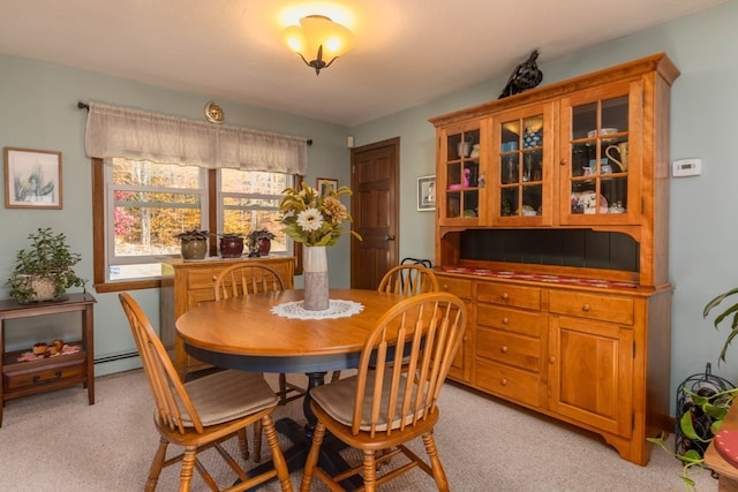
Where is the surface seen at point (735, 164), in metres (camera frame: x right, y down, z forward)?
(1.97, -0.44, 2.11)

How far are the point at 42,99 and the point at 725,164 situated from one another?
450cm

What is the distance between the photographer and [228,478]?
6.17 ft

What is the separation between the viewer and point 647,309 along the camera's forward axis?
1991 millimetres

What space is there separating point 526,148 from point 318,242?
1.61m

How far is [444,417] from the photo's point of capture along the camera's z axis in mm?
2498

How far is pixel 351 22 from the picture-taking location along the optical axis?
91.0 inches

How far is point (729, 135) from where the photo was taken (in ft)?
6.97

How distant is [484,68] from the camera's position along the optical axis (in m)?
2.99

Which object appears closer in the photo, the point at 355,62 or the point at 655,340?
the point at 655,340

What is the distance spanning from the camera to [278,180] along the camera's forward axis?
420 centimetres

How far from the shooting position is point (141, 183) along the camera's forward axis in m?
3.38

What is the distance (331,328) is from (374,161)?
10.0 feet

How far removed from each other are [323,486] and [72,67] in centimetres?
345

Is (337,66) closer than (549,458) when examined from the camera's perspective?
No

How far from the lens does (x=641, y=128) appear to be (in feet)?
6.89

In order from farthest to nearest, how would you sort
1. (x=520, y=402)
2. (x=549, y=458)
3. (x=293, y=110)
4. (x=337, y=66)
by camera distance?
(x=293, y=110)
(x=337, y=66)
(x=520, y=402)
(x=549, y=458)

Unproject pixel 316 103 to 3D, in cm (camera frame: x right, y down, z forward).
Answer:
(-51, -140, 384)

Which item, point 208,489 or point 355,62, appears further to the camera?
point 355,62

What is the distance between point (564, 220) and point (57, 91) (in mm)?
3747

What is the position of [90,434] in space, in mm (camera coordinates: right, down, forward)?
(-1620, 1100, 2275)

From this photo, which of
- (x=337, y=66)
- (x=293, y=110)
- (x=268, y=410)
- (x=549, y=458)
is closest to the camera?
(x=268, y=410)

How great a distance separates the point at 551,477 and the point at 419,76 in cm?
283
